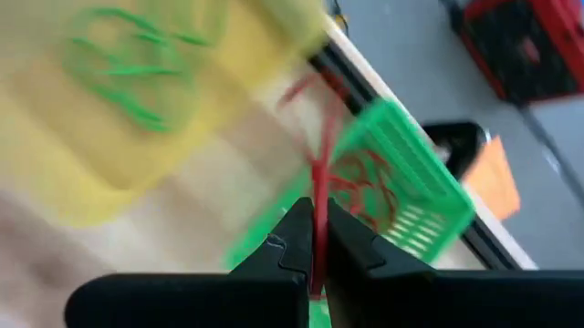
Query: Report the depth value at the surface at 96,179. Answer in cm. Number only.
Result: 20.3
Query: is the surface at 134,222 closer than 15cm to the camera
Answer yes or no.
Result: no
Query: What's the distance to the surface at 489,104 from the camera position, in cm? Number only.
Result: 136.8
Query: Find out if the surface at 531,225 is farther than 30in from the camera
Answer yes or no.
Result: yes
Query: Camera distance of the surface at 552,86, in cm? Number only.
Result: 113.3
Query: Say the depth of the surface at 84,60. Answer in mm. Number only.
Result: 199
